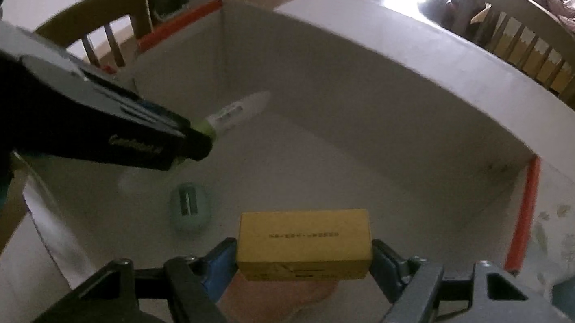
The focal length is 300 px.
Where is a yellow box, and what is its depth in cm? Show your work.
Position in the image: (304, 244)
Opposite edges: (236, 249), (372, 244)
Size in pixels = sqrt((372 - 236)^2 + (249 - 244)^2) = 136 px
Real size: about 6.2 cm
Depth = focal length * real size / size in pixels = 300 * 6.2 / 136 = 13.7 cm
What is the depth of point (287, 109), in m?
0.280
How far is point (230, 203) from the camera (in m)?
0.238
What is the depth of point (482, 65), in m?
0.388
